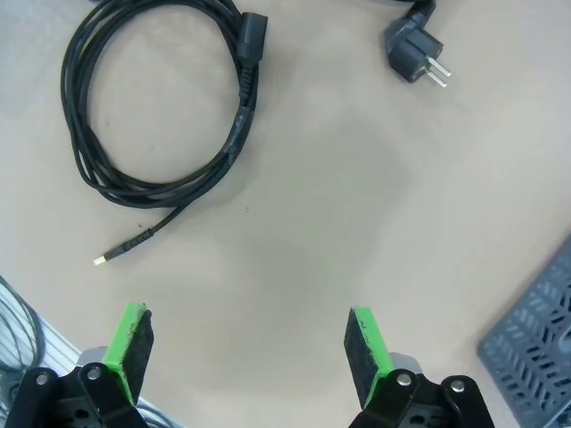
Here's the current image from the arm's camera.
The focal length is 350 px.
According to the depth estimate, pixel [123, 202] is 0.242 metres from the camera.
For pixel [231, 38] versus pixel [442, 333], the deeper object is pixel [442, 333].
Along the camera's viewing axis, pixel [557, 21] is 0.206 metres out.
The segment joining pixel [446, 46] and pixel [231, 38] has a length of 0.156 metres.
